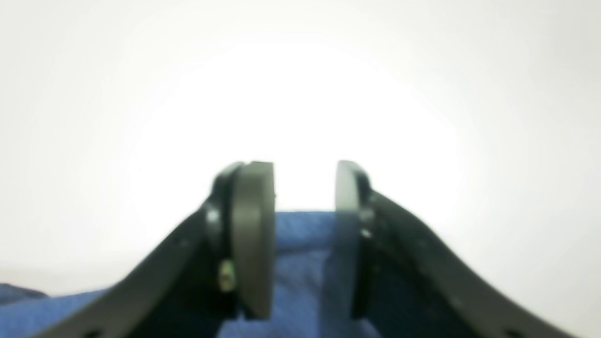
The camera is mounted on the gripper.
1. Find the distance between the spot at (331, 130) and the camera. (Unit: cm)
I'd estimate 23.6 cm.
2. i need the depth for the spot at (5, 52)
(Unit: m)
Looks like 0.337 m.
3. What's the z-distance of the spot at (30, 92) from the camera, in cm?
It's roughly 31.8 cm from the lens.
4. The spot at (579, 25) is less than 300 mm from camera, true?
Yes.
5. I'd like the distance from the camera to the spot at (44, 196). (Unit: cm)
Depth: 29.1 cm.
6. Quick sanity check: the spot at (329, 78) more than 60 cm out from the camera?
No.
